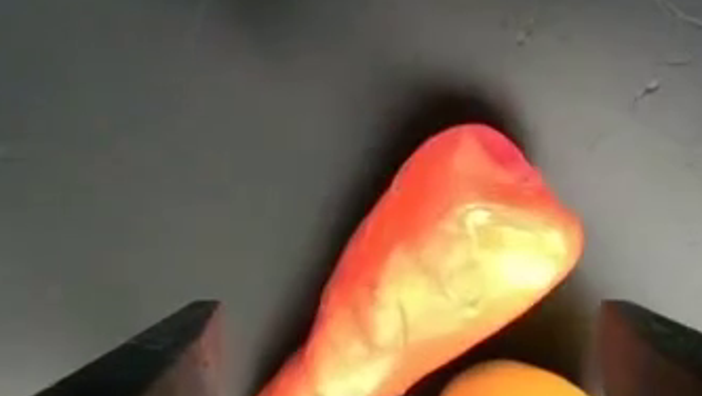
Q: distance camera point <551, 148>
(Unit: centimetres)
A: About 16.3cm.
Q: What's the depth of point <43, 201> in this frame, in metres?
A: About 0.178m.
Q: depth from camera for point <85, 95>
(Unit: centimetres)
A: About 16.3cm.
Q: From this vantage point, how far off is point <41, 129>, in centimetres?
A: About 16.8cm.
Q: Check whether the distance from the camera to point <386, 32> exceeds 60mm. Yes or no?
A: Yes.
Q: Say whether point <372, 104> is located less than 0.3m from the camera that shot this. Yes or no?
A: Yes.
